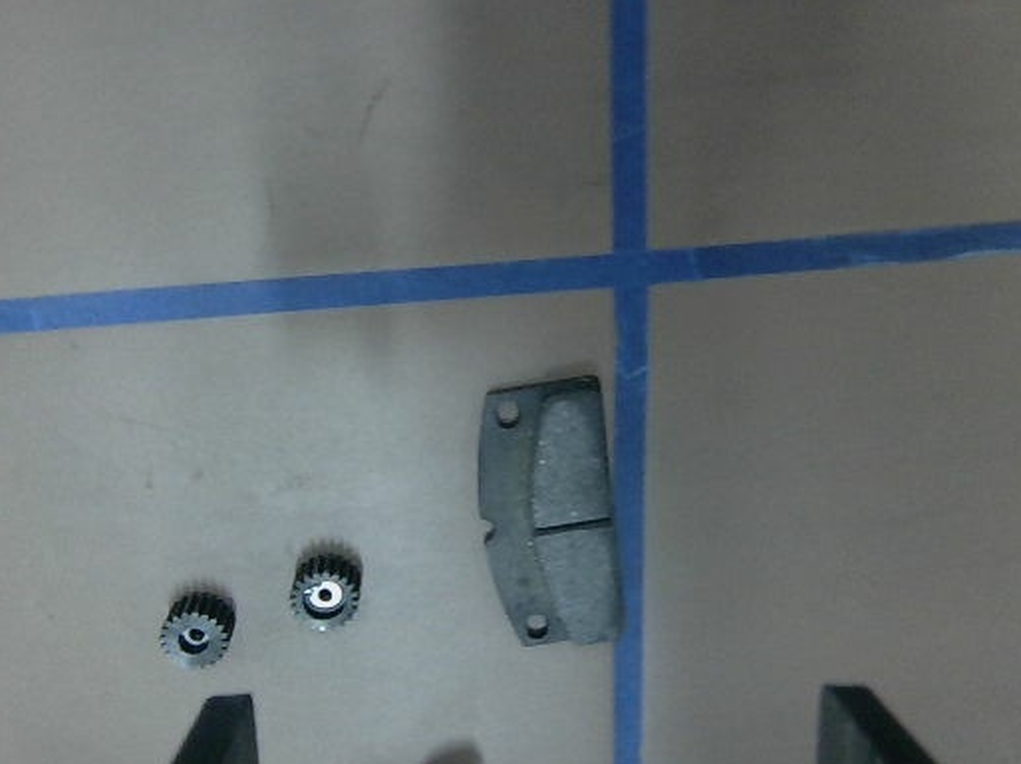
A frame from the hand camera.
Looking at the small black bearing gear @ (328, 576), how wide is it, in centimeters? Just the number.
2.2
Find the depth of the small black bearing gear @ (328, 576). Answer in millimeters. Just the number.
285
